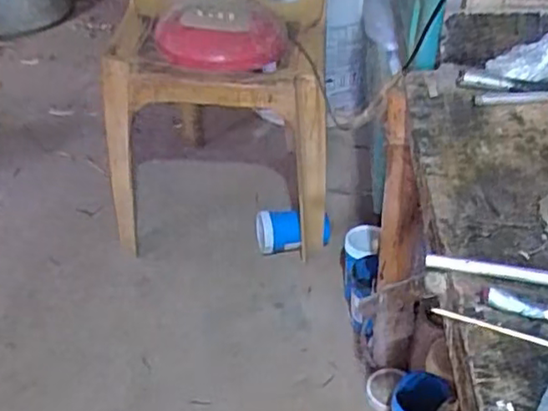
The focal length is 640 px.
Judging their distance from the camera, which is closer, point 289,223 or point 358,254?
point 358,254

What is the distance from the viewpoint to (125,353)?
1164 millimetres

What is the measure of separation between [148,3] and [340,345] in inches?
28.32

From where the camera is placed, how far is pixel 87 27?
2.197 meters

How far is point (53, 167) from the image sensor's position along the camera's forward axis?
5.397 feet

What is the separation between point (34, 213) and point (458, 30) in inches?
40.35

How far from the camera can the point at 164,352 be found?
3.812 feet

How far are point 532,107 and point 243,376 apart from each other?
2.158 ft

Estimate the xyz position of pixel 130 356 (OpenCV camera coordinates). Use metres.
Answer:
(-0.250, 0.271, 1.159)

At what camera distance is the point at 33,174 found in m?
1.643

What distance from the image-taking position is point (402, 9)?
110.0cm

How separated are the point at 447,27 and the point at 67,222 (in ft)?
3.083

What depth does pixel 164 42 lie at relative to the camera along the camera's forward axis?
3.763ft

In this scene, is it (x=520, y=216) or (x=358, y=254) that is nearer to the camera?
(x=520, y=216)

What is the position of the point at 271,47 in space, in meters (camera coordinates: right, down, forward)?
(0.002, -0.275, 1.187)

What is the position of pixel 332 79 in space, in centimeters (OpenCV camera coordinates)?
(15.1, -30.9, 165.2)

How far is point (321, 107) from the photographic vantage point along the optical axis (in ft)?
3.767

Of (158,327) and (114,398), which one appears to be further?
(158,327)

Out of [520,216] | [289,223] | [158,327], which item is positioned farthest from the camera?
[289,223]

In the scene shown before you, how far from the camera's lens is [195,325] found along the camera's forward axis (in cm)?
119.0

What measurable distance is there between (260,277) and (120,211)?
32.2 centimetres

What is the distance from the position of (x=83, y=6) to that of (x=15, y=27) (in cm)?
30.1

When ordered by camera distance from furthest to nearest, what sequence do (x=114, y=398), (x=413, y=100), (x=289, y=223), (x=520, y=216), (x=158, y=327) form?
(x=289, y=223)
(x=158, y=327)
(x=114, y=398)
(x=413, y=100)
(x=520, y=216)
